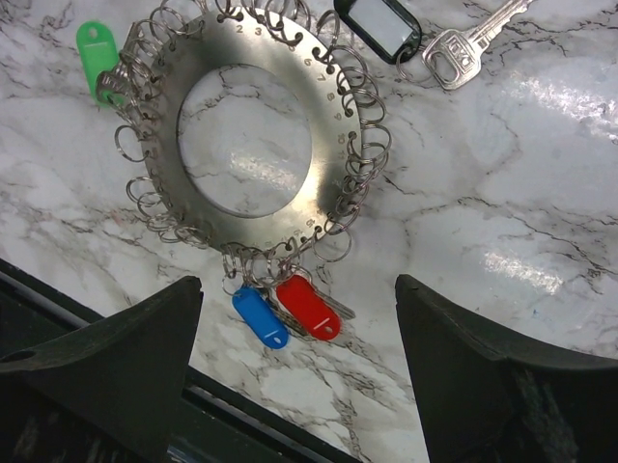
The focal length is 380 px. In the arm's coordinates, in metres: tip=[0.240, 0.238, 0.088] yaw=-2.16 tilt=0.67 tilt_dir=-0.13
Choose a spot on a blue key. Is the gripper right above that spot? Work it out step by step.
Blue key: at (252, 308)
Spot straight below the gripper: (343, 233)
Error right in the image ≈ -0.061 m
Error up in the image ≈ -0.055 m
Image right, in the arm's axes = (cos(yaw), sin(yaw)) = (cos(-2.16), sin(-2.16)) = (-0.556, -0.831)
Image up, in the arm's axes = (-sin(yaw), cos(yaw)) = (0.831, -0.556)
Move = error right × image right + error up × image up = -0.061 × (-0.556, -0.831) + (-0.055) × (0.831, -0.556) = (-0.012, 0.081) m
Target = tip + move = (0.240, 0.238) + (-0.012, 0.081) = (0.228, 0.319) m
Length of the move = √((-0.012)² + 0.081²) = 0.082 m
Lined up (within 0.02 m)? 0.082 ≥ 0.02, so no
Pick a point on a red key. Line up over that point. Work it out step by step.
Red key: at (319, 318)
Spot straight below the gripper: (343, 233)
Error right in the image ≈ -0.015 m
Error up in the image ≈ -0.055 m
Image right, in the arm's axes = (cos(yaw), sin(yaw)) = (cos(-2.16), sin(-2.16)) = (-0.556, -0.831)
Image up, in the arm's axes = (-sin(yaw), cos(yaw)) = (0.831, -0.556)
Move = error right × image right + error up × image up = -0.015 × (-0.556, -0.831) + (-0.055) × (0.831, -0.556) = (-0.037, 0.043) m
Target = tip + move = (0.240, 0.238) + (-0.037, 0.043) = (0.203, 0.281) m
Length of the move = √((-0.037)² + 0.043²) = 0.057 m
Lined up already (within 0.02 m)? 0.057 ≥ 0.02, so no
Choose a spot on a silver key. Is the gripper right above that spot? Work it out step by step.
Silver key: at (462, 48)
Spot straight below the gripper: (343, 233)
Error right in the image ≈ 0.055 m
Error up in the image ≈ 0.092 m
Image right, in the arm's axes = (cos(yaw), sin(yaw)) = (cos(-2.16), sin(-2.16)) = (-0.556, -0.831)
Image up, in the arm's axes = (-sin(yaw), cos(yaw)) = (0.831, -0.556)
Move = error right × image right + error up × image up = 0.055 × (-0.556, -0.831) + 0.092 × (0.831, -0.556) = (0.046, -0.097) m
Target = tip + move = (0.240, 0.238) + (0.046, -0.097) = (0.286, 0.141) m
Length of the move = √(0.046² + (-0.097)²) = 0.107 m
Lined up (within 0.02 m)? 0.107 ≥ 0.02, so no
